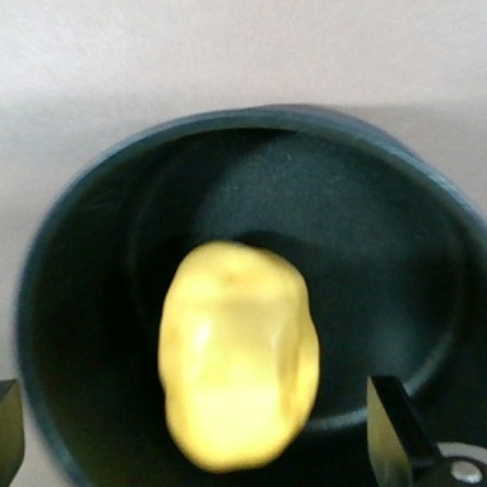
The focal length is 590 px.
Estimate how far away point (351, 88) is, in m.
0.24
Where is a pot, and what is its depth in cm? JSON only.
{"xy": [72, 264], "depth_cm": 22.2}
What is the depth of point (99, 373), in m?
0.24
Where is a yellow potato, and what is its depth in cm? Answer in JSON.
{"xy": [238, 355], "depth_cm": 22.8}
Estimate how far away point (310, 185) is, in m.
0.25
